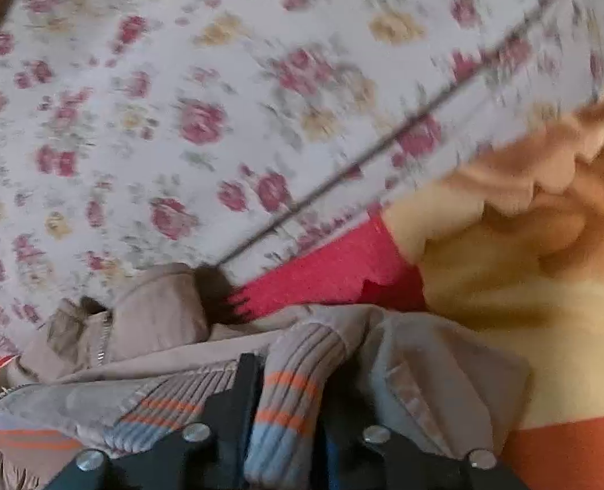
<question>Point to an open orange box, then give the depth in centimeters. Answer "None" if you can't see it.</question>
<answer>None</answer>
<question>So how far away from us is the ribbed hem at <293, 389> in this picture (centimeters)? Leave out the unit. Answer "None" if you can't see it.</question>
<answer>8.7</answer>
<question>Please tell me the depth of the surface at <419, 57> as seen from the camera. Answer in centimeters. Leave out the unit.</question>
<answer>15.6</answer>
